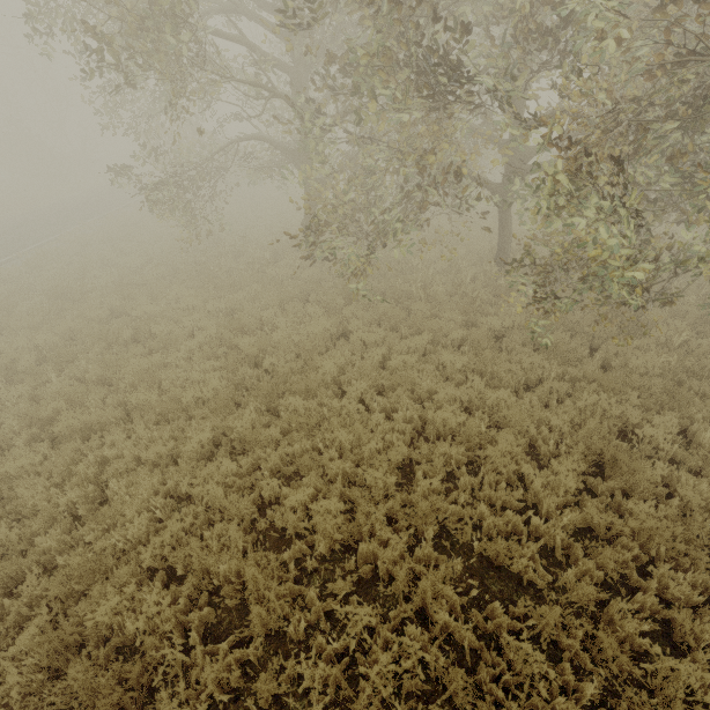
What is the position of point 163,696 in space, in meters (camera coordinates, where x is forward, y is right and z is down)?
(3.72, -1.90, 3.40)

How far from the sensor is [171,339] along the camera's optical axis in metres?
9.80

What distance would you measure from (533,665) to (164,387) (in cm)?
797

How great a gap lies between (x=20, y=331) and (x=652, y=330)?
17.1 meters

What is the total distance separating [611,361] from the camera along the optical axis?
7.96 metres

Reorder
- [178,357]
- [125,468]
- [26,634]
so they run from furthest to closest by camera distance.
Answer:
[178,357] > [125,468] > [26,634]

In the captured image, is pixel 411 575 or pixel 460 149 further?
pixel 460 149

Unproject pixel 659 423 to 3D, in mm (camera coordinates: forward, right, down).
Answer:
(6337, 5253, 1185)

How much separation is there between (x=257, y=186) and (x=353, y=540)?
2614cm

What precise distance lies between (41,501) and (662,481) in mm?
9675

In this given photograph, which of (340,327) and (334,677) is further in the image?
(340,327)

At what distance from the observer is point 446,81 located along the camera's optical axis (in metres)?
5.45

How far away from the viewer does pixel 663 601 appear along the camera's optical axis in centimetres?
447

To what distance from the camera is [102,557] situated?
4880 mm

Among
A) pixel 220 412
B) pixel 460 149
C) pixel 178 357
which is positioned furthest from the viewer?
pixel 178 357

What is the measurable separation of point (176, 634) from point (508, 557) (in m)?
4.15

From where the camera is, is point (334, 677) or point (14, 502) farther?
point (14, 502)

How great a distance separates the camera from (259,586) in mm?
4510

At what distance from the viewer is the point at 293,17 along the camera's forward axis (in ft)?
18.6

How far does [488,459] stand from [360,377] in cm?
311

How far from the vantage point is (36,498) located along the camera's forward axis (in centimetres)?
598

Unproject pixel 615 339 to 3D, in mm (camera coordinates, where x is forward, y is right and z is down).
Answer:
(5924, 4203, -252)
